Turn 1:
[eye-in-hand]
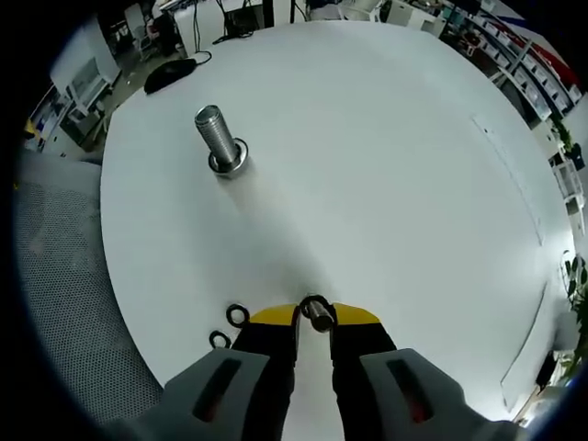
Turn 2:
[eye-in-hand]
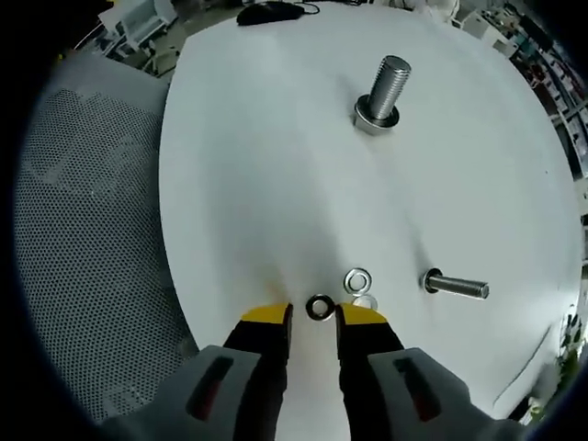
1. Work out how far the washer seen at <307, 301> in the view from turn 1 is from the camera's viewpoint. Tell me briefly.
Maybe 5.0 in.
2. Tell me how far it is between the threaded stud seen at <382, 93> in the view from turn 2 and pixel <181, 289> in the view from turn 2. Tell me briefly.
I'd say 8.2 in.
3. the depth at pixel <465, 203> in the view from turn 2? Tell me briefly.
I'd estimate 5.2 in.
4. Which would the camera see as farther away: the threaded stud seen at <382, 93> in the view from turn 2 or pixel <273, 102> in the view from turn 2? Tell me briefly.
Pixel <273, 102> in the view from turn 2.
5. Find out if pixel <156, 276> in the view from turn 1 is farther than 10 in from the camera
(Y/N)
N
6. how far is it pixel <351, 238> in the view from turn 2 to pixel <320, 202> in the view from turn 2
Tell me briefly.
1.3 in
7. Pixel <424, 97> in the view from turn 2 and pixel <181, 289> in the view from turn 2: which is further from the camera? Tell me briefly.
The farther one is pixel <424, 97> in the view from turn 2.
